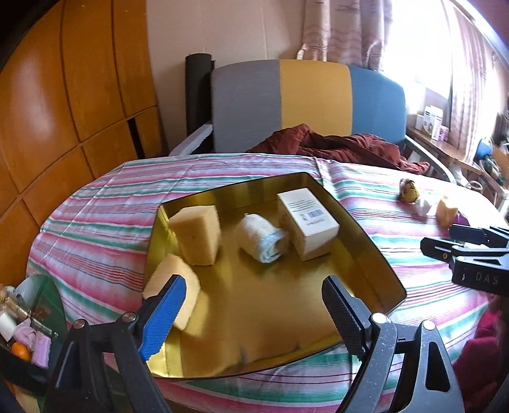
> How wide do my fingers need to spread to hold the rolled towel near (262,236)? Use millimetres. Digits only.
52
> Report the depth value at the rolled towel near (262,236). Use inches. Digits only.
9.8
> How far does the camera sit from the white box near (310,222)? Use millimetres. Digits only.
246
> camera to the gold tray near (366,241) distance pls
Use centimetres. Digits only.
22.0
